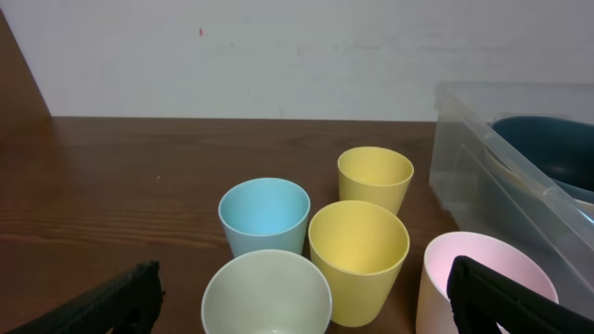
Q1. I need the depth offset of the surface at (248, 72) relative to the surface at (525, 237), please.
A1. 33.8 cm

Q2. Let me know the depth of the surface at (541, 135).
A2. 37.4 cm

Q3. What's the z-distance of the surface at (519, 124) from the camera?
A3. 37.4 cm

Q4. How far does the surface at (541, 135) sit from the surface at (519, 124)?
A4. 3.2 cm

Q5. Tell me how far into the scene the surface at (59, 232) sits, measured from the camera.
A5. 34.2 cm

